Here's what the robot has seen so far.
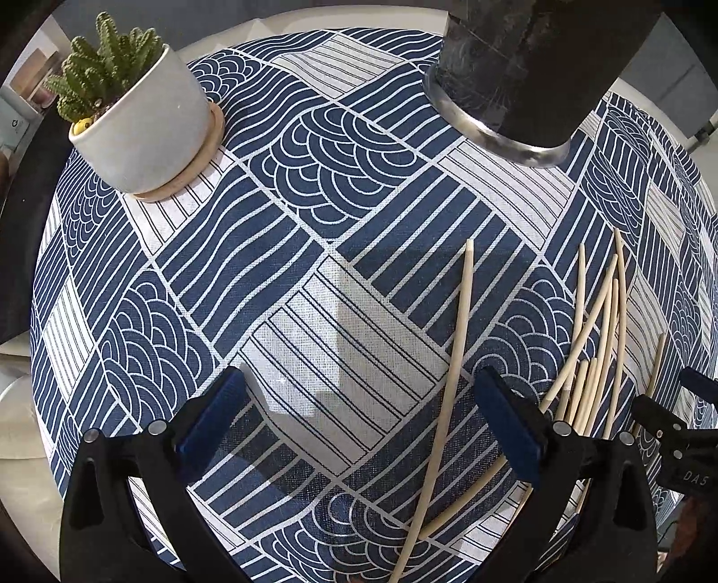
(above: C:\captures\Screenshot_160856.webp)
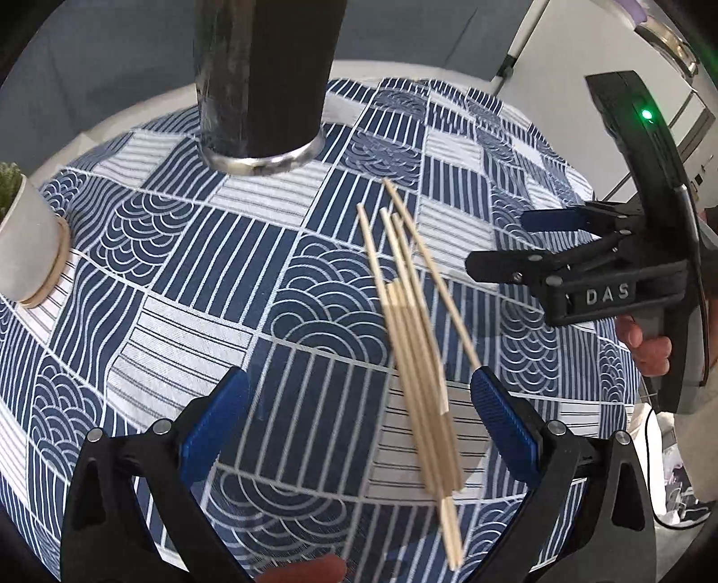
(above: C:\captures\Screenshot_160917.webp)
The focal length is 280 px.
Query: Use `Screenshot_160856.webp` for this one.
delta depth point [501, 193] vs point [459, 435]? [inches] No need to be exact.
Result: 1in
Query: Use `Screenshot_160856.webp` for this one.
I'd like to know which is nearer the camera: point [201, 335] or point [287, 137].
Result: point [201, 335]
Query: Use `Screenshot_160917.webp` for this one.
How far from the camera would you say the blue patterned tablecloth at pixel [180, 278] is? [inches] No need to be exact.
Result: 5in
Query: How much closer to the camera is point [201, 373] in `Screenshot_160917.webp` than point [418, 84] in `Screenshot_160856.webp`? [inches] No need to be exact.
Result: 1in
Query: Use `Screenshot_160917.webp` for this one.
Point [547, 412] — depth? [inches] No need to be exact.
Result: 6in
